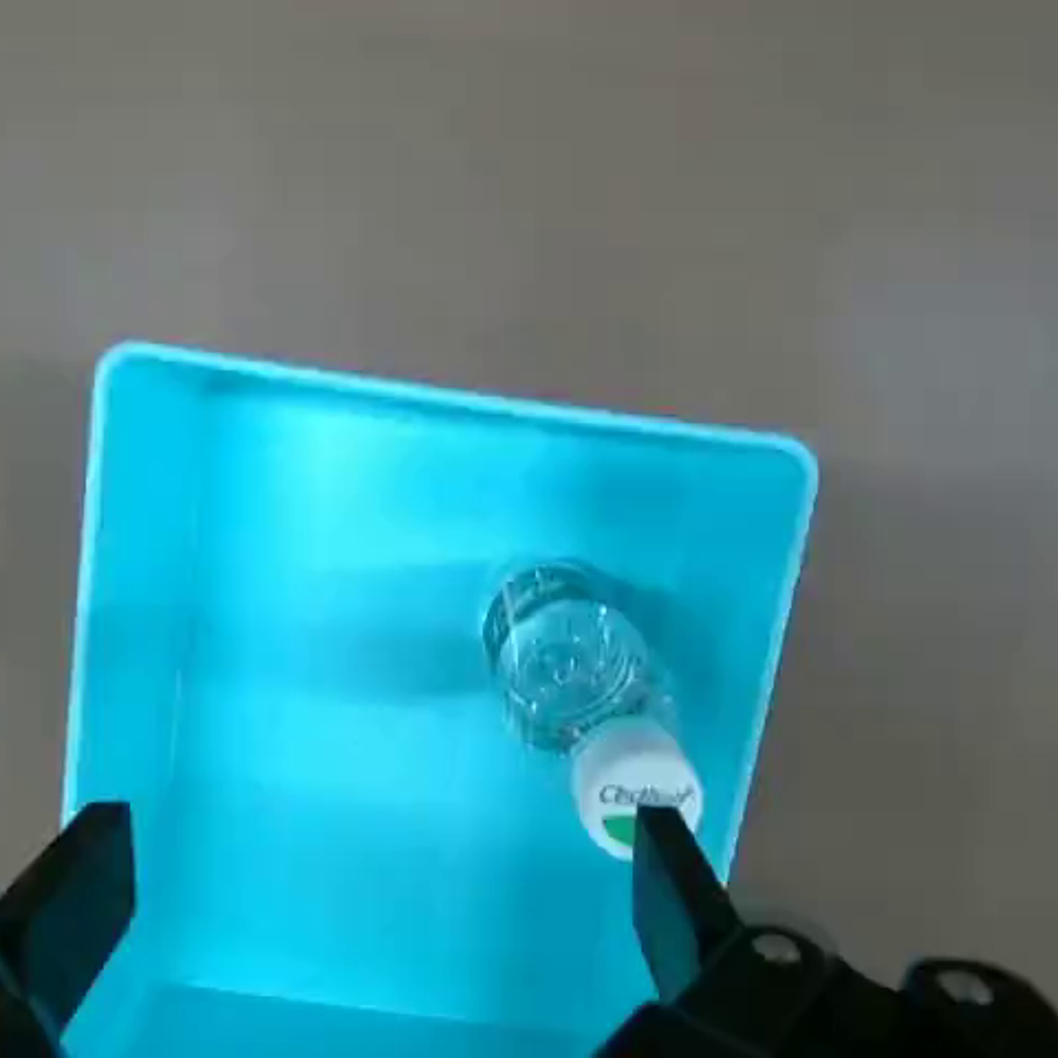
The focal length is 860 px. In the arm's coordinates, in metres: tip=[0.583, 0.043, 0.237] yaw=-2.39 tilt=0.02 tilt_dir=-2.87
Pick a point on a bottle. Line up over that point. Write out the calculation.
Bottle: pixel (585, 684)
Spot straight below the gripper: (413, 581)
Gap right in the image: about 0.061 m
Gap up in the image: about -0.017 m
Image right, in the arm's axes = (cos(yaw), sin(yaw)) = (cos(-2.39), sin(-2.39)) = (-0.731, -0.683)
Image up, in the arm's axes = (-sin(yaw), cos(yaw)) = (0.683, -0.731)
Move = gap right * image right + gap up * image up = 0.061 * (-0.731, -0.683) + (-0.017) * (0.683, -0.731) = (-0.056, -0.029) m
New position = tip + move = (0.583, 0.043) + (-0.056, -0.029) = (0.527, 0.014) m
Length of the move = sqrt((-0.056)^2 + (-0.029)^2) = 0.063 m
Lined up already (within 0.02 m)? 0.063 >= 0.02, so no
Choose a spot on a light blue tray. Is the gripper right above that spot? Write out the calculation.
Light blue tray: pixel (373, 876)
Spot straight below the gripper: (413, 581)
Gap right in the image: about -0.021 m
Gap up in the image: about -0.146 m
Image right, in the arm's axes = (cos(yaw), sin(yaw)) = (cos(-2.39), sin(-2.39)) = (-0.731, -0.683)
Image up, in the arm's axes = (-sin(yaw), cos(yaw)) = (0.683, -0.731)
Move = gap right * image right + gap up * image up = -0.021 * (-0.731, -0.683) + (-0.146) * (0.683, -0.731) = (-0.084, 0.121) m
New position = tip + move = (0.583, 0.043) + (-0.084, 0.121) = (0.499, 0.164) m
Length of the move = sqrt((-0.084)^2 + 0.121^2) = 0.147 m
Lined up (within 0.02 m)? 0.147 >= 0.02, so no
